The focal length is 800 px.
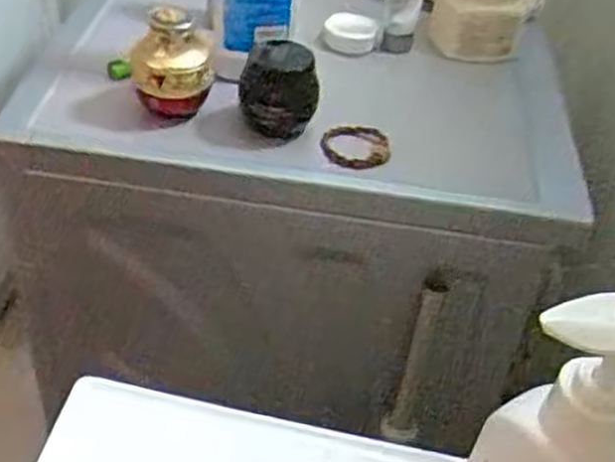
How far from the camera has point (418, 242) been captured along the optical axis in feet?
2.288

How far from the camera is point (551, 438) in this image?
0.373 m

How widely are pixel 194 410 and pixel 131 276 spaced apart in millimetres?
244

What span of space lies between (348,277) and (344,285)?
1.1 cm

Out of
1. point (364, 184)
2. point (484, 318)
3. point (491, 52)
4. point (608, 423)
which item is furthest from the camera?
point (491, 52)

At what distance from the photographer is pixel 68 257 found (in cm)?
78.0

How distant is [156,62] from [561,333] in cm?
45.5

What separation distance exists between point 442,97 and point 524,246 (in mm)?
267

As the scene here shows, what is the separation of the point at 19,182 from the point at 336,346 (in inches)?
13.34

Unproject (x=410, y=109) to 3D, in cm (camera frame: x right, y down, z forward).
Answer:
(11.8, -13.9, 91.7)

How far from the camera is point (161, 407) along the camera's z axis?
1.849 feet

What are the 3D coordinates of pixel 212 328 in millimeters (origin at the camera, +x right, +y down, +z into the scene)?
(-96, 98, 800)

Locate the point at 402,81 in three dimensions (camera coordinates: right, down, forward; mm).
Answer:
(106, -165, 886)

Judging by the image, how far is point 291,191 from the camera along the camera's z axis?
67.5cm

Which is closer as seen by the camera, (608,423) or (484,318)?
(608,423)

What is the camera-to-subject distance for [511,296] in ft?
2.387

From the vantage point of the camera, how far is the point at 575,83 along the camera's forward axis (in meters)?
0.855

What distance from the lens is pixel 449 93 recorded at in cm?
88.9

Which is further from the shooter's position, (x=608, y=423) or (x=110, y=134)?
(x=110, y=134)

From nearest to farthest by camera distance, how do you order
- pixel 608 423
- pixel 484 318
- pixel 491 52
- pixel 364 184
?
1. pixel 608 423
2. pixel 364 184
3. pixel 484 318
4. pixel 491 52

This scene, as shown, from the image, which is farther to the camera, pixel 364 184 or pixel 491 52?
pixel 491 52

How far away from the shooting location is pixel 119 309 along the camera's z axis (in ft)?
2.659

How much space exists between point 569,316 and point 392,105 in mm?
604
